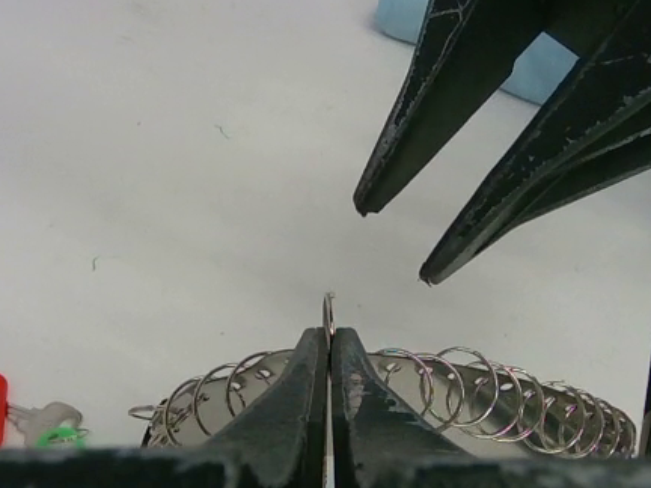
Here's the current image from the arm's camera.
Judging by eye, the spot at [409, 155] is 159 mm from the camera.
The spot at [140, 231] and the spot at [445, 249] differ in depth, and the closer of them is the spot at [445, 249].
The spot at [409, 154] and the spot at [190, 234] differ in depth, and the closer of them is the spot at [409, 154].
Of the spot at [151, 119] and the spot at [424, 442], the camera is closer to the spot at [424, 442].
The real-world distance between the spot at [140, 231] and the spot at [424, 442] is approximately 305 mm.
The Euclidean distance from the spot at [445, 249] to the spot at [190, 234] measures 235 mm.
